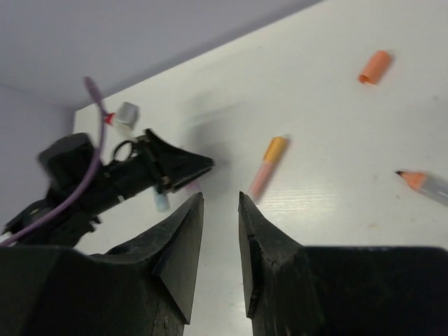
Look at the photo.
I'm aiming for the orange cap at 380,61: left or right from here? The side of the gripper that the orange cap at 380,61 is on is the right.
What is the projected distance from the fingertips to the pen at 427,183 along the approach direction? Along the tool axis, the pen at 427,183 sits beyond the tool tip by 113mm.
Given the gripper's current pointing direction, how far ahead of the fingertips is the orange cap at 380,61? Moving straight along its axis, the tool tip reaches the level of the orange cap at 380,61 after 263mm.
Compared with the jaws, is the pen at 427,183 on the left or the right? With respect to the fingers, the pen at 427,183 is located on the right.
